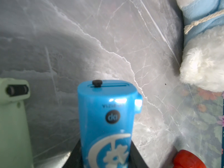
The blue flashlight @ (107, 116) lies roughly 5 cm from the fingertips.
